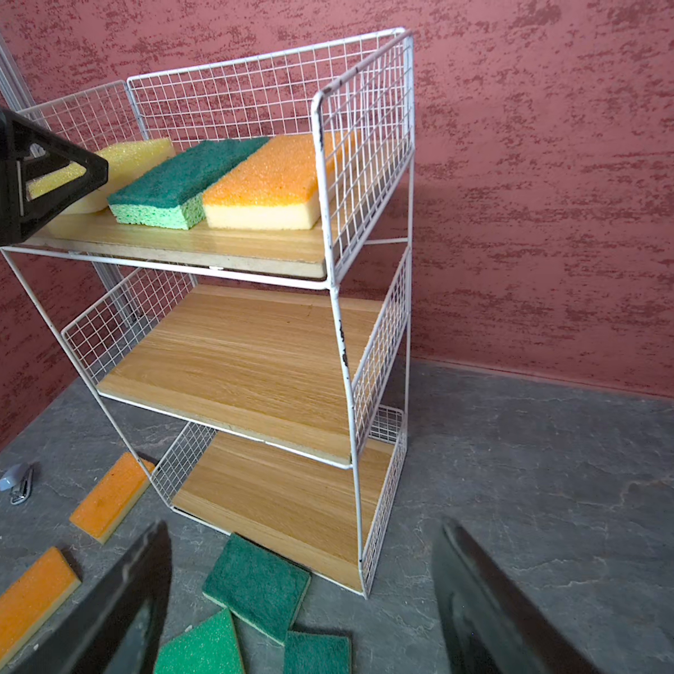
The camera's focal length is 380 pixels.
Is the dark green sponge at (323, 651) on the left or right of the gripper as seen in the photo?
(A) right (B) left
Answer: A
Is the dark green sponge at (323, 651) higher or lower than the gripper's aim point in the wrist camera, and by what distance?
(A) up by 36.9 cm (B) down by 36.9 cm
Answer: B
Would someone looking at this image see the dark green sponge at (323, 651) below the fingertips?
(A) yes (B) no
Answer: A
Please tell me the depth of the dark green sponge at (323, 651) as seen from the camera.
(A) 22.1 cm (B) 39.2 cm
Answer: B
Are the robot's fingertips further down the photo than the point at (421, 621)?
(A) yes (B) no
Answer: B
